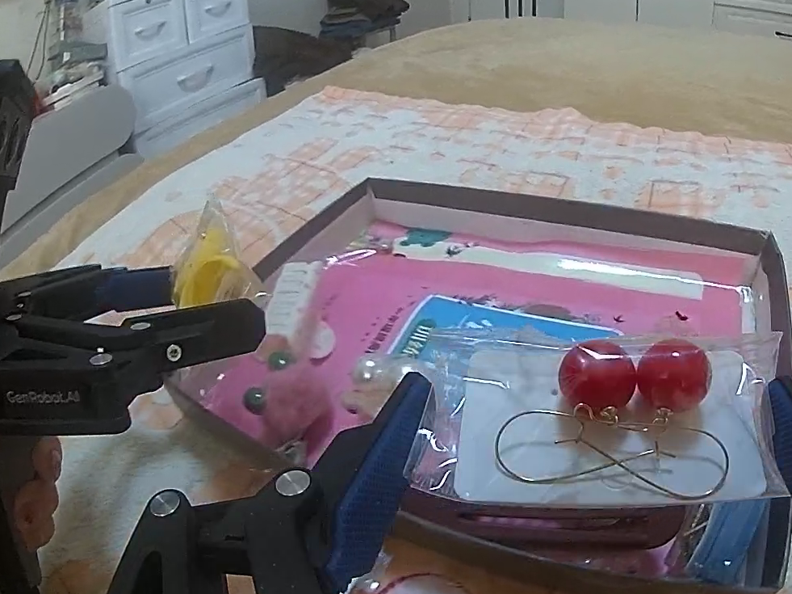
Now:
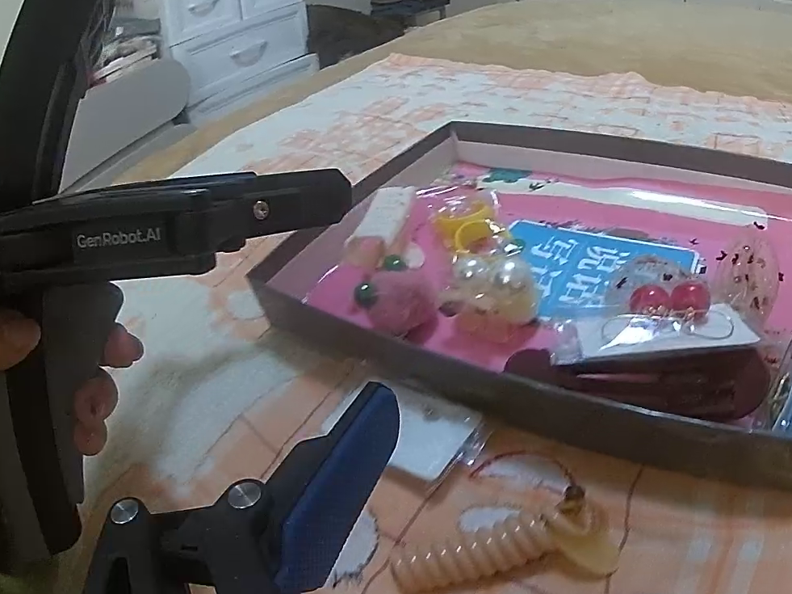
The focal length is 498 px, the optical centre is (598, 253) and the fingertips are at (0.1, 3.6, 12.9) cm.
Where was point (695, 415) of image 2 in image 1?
[604, 547]
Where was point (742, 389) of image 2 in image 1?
[655, 518]
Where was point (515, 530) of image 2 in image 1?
out of view
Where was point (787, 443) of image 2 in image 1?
[700, 589]
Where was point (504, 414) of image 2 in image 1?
[406, 536]
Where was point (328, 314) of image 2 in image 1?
[222, 420]
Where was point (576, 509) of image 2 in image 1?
out of view
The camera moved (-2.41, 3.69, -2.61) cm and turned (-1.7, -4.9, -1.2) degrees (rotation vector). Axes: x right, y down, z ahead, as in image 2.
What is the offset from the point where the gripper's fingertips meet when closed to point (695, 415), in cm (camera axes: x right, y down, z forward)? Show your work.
Match in image 1: (604, 547)
Lens distortion: too large to triangulate
Estimated depth ≈ 18.1 cm
Right of the camera ≈ 3.7 cm
Down from the camera ≈ 6.2 cm
Offset = (right, down, depth) − fingertips = (3.7, 6.2, 18.1) − (0.1, 3.6, 12.9) = (3.6, 2.6, 5.2) cm
Between the fingers? no
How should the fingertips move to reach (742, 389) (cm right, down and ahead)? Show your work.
Match in image 1: (655, 518)
Lens distortion: too large to triangulate
Estimated depth ≈ 17.8 cm
Right of the camera ≈ 5.5 cm
Down from the camera ≈ 5.1 cm
Offset = (right, down, depth) − fingertips = (5.5, 5.1, 17.8) − (0.1, 3.6, 12.9) = (5.4, 1.5, 4.9) cm
Between the fingers? no
